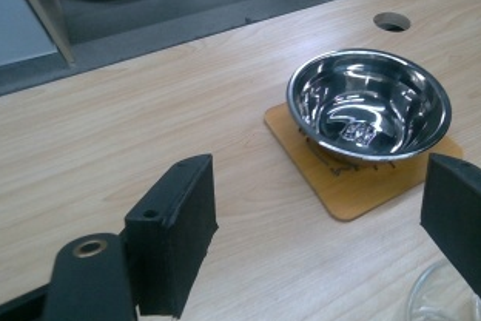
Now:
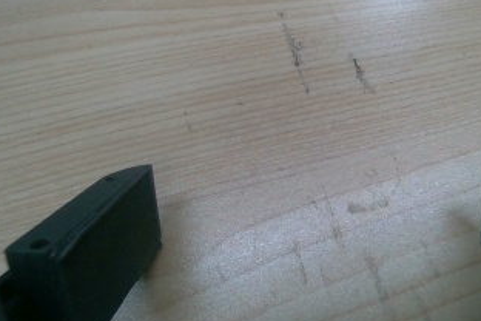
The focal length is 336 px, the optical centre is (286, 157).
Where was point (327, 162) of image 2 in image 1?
out of view
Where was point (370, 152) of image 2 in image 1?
out of view
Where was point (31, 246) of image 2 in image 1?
on the gripper
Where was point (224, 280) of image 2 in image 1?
out of view
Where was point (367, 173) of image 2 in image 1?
out of view
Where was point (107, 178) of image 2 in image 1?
on the gripper
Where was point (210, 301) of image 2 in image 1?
out of view
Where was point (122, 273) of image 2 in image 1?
on the gripper
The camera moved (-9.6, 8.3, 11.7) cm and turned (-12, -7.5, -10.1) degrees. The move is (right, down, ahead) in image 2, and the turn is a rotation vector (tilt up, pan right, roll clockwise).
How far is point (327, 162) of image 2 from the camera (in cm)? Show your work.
In image 1: out of view, so can't triangulate
Depth by eye ≈ 10.7 cm
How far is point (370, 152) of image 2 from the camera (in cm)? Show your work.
In image 1: out of view, so can't triangulate
Depth by eye ≈ 10.8 cm
